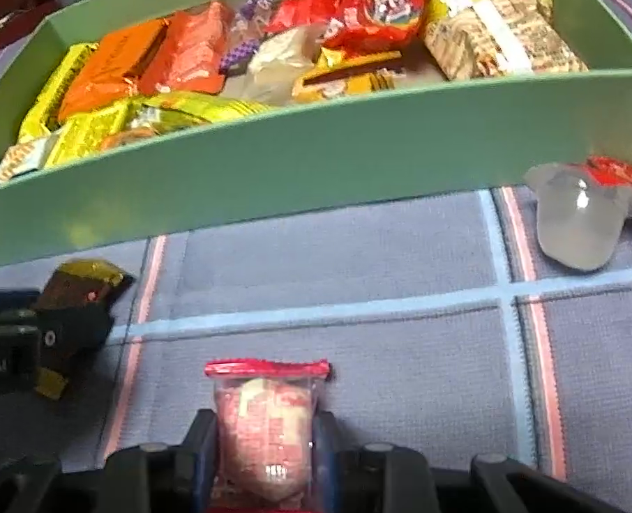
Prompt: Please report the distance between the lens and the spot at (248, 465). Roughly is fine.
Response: approx. 123 mm

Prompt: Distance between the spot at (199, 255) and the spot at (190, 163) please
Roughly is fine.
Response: approx. 46 mm

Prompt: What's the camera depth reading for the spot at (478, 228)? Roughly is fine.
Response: approx. 211 mm

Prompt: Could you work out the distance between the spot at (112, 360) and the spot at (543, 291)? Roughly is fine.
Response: approx. 182 mm

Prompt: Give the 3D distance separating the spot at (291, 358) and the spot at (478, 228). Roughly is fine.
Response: approx. 94 mm

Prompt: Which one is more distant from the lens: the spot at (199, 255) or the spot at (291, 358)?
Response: the spot at (199, 255)

